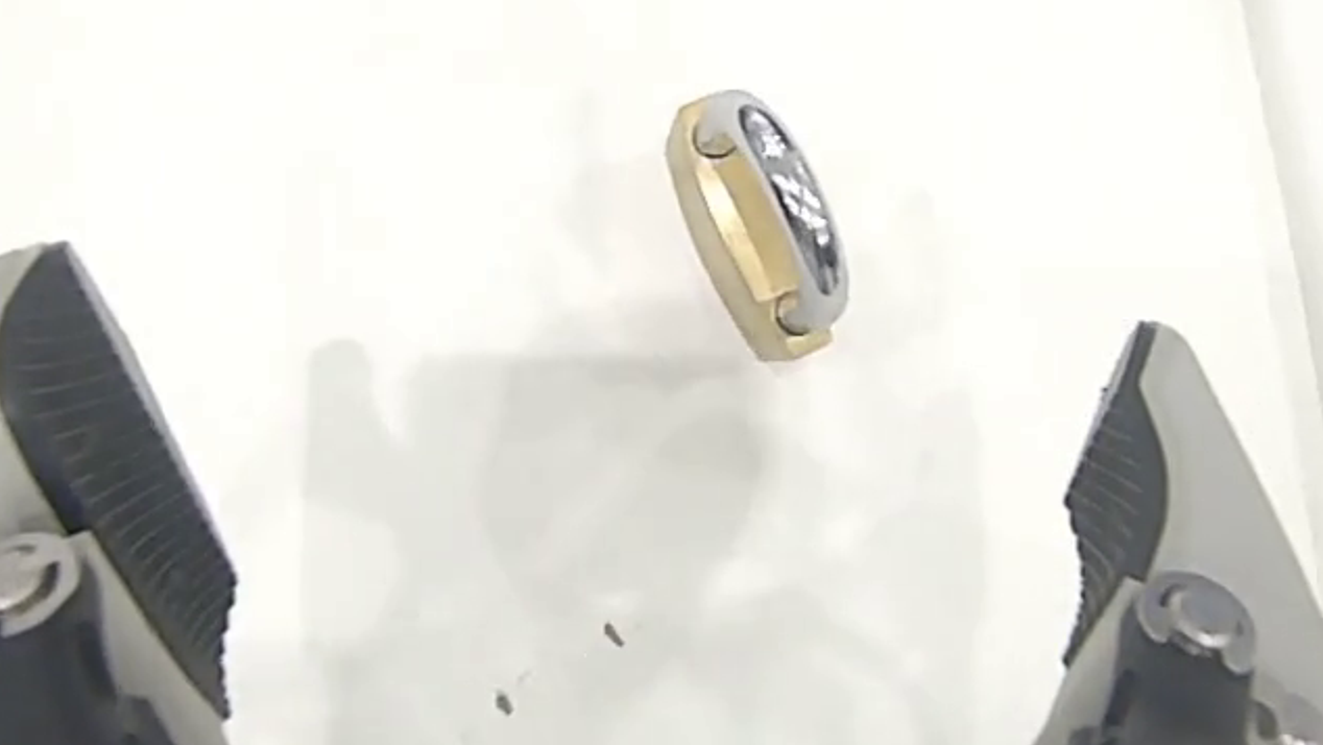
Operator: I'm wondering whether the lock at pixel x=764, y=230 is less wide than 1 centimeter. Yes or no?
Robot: No
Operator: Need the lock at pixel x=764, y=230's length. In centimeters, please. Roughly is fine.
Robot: ~5 centimeters
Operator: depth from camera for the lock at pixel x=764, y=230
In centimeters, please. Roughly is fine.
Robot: ~16 centimeters
